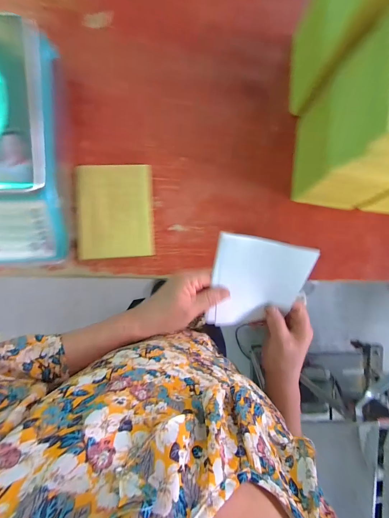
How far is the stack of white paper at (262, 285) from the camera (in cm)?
33.0
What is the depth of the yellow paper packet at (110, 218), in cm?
42.1
